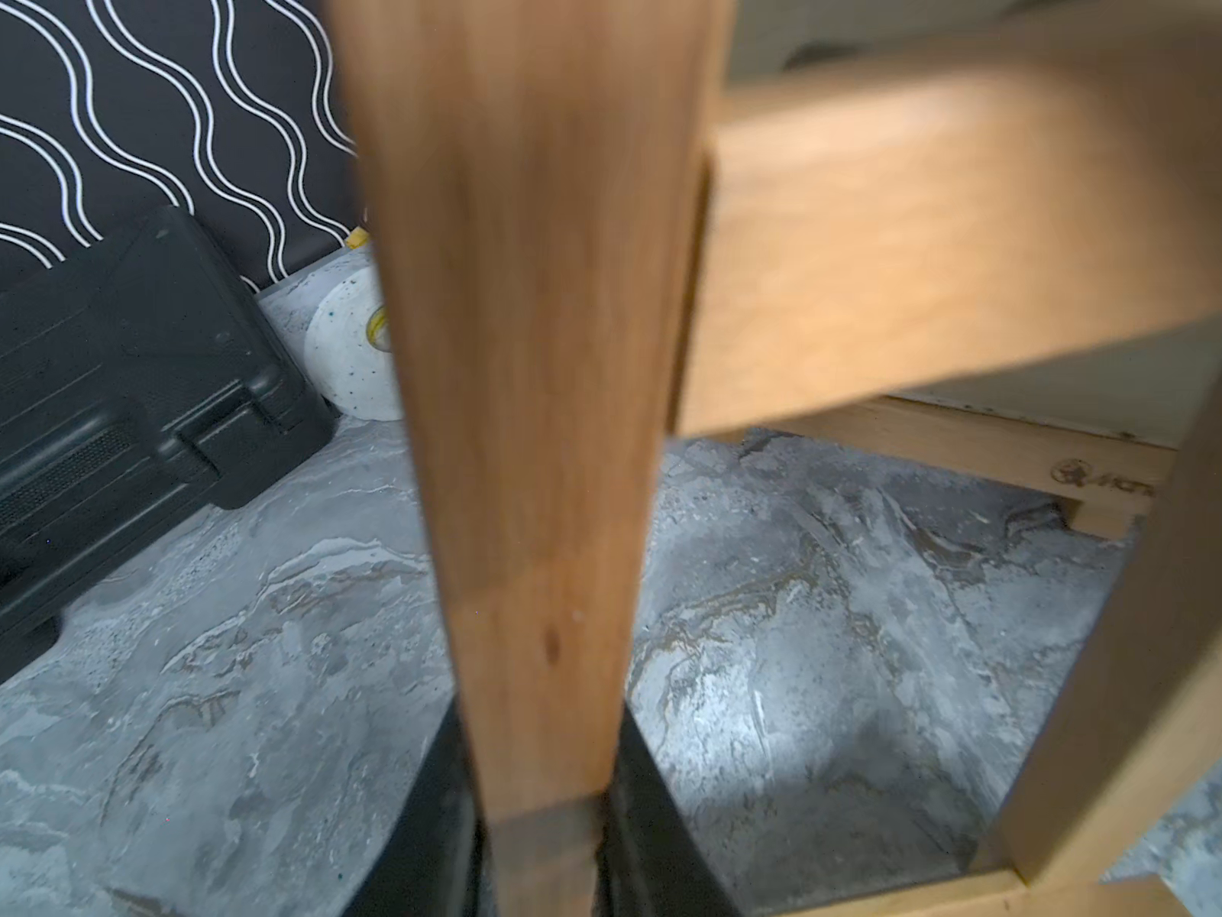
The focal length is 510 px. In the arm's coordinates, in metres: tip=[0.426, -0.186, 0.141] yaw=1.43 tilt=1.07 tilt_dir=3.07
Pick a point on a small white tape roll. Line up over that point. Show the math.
Small white tape roll: at (350, 349)
Where the gripper would land: (592, 764)
Offset right in the picture: about -0.137 m
Offset up in the picture: about 0.203 m
Picture right, in the arm's axes = (cos(yaw), sin(yaw)) = (cos(1.43), sin(1.43)) = (0.140, 0.990)
Picture up, in the arm's axes = (-sin(yaw), cos(yaw)) = (-0.990, 0.140)
Move = offset right * picture right + offset up * picture up = -0.137 * (0.140, 0.990) + 0.203 * (-0.990, 0.140) = (-0.220, -0.107) m
New position = tip + move = (0.426, -0.186) + (-0.220, -0.107) = (0.206, -0.293) m
Length of the move = sqrt((-0.220)^2 + (-0.107)^2) = 0.245 m
Already lined up (within 0.02 m)? 0.245 >= 0.02, so no
